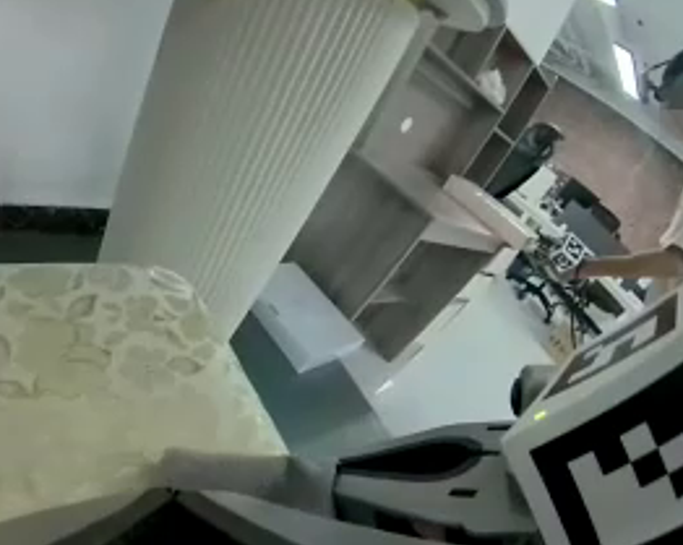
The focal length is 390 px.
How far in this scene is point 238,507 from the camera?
9.1 centimetres

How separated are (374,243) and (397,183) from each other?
0.17 meters

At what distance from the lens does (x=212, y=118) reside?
407 mm

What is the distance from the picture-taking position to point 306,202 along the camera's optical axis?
52.5 centimetres

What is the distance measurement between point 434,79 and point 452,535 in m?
1.34

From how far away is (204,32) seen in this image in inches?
14.47

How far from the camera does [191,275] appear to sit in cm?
51.0

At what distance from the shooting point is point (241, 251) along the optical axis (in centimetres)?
51.6

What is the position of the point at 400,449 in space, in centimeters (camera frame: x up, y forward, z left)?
(-9.6, 21.7, -3.7)

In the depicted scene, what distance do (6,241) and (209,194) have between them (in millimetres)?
631

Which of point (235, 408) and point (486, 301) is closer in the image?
point (235, 408)

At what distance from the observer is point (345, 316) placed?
120.0cm

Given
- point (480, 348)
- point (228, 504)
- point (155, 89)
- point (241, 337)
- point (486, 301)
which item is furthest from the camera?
point (486, 301)

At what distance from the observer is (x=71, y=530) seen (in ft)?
0.20

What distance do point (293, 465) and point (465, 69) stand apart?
1.35 meters

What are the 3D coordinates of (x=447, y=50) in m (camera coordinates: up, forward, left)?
(0.691, 1.260, -0.372)

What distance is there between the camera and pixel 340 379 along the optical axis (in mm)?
1049

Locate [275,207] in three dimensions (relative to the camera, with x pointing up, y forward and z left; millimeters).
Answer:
(82, 494, 80)

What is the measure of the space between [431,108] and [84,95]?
1.12 m

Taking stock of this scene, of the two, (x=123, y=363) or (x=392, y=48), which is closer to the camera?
(x=123, y=363)

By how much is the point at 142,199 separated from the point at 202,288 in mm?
151

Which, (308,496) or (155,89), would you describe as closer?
(308,496)

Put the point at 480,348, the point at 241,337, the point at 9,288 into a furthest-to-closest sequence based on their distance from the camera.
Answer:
1. the point at 480,348
2. the point at 241,337
3. the point at 9,288
